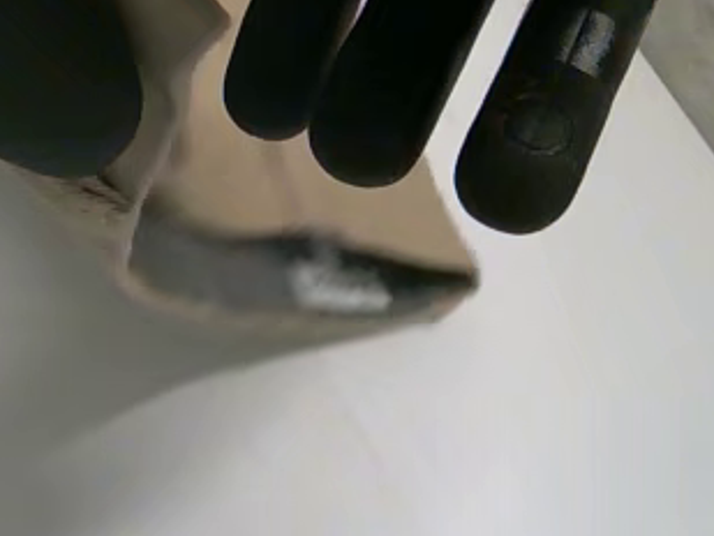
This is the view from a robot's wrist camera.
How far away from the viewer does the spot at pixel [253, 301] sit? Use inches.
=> About 14.1 inches.
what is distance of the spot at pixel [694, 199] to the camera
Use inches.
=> About 28.2 inches.
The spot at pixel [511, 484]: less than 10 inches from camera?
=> No.
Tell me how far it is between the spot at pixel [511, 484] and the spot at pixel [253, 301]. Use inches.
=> About 5.7 inches.
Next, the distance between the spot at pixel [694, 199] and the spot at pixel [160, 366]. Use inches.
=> About 20.4 inches.
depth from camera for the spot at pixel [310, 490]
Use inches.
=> About 13.2 inches.
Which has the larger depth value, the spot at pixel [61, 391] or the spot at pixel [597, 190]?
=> The spot at pixel [597, 190].
